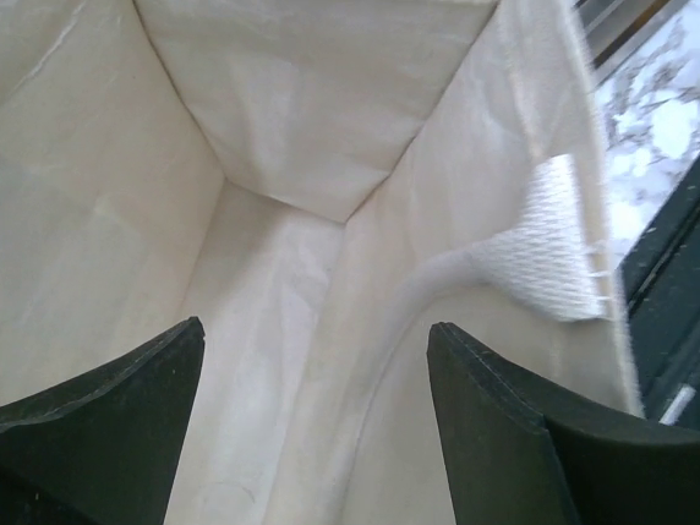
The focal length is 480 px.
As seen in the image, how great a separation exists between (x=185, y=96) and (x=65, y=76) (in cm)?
8.9

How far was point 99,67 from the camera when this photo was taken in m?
0.212

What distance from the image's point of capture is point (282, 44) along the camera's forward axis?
0.700 ft

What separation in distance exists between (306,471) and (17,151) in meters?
0.290

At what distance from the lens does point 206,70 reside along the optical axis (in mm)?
248

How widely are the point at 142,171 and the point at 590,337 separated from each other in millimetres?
252

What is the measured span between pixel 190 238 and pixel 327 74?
0.197 meters

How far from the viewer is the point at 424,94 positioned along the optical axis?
21.5 cm

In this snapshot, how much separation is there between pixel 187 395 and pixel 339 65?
15.6cm

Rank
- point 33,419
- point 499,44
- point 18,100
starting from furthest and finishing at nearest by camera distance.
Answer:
point 18,100 > point 499,44 > point 33,419

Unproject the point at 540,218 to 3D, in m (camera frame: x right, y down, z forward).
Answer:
(0.048, -0.011, 0.122)

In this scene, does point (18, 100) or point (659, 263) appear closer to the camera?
point (18, 100)

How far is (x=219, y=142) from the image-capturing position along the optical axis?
0.327m

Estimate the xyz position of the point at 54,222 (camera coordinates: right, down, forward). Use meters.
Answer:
(-0.139, -0.019, 0.220)

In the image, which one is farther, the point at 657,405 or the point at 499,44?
the point at 657,405

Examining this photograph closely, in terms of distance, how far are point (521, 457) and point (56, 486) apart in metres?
0.073

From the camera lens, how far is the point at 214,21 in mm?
211

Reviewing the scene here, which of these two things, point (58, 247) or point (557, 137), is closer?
point (557, 137)

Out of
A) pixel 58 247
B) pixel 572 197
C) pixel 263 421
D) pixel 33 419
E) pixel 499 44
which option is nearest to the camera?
pixel 33 419

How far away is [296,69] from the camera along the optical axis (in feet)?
0.743

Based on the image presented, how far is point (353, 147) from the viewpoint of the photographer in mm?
281

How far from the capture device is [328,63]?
8.51 inches

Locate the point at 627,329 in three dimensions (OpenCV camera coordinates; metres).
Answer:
(0.223, 0.054, 0.387)
